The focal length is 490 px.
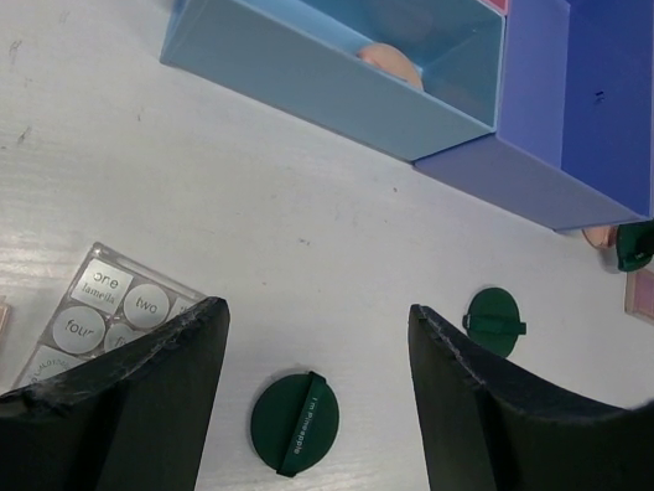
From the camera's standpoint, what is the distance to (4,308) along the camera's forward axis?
0.653 feet

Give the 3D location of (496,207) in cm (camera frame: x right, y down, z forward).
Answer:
(12.9, -2.9, 37.0)

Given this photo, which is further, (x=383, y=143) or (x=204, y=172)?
(x=383, y=143)

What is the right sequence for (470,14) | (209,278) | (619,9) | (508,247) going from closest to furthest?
(209,278) → (470,14) → (508,247) → (619,9)

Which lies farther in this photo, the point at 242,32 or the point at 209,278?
the point at 209,278

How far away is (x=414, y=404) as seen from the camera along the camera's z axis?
307mm

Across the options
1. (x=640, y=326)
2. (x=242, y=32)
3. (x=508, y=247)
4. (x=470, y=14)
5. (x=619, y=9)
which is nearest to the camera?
(x=242, y=32)

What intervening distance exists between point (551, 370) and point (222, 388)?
0.273 m

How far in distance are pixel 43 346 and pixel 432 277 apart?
0.229 m

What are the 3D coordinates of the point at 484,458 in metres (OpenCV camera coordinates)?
(0.024, 0.032, 0.072)

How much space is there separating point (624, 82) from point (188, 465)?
42.3 cm

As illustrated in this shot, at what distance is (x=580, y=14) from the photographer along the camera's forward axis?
43.7 centimetres

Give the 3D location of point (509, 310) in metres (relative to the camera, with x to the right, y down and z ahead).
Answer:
(0.136, 0.048, 0.357)

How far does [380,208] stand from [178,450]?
0.226 m

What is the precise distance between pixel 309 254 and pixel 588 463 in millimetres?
236

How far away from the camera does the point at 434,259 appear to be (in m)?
0.330

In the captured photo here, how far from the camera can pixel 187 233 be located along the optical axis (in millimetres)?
245

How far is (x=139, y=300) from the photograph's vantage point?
0.720 feet

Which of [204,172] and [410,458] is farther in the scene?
[410,458]

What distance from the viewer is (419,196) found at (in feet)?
1.082

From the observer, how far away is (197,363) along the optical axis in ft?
0.396

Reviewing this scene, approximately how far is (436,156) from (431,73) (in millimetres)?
63

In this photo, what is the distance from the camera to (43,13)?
8.79 inches
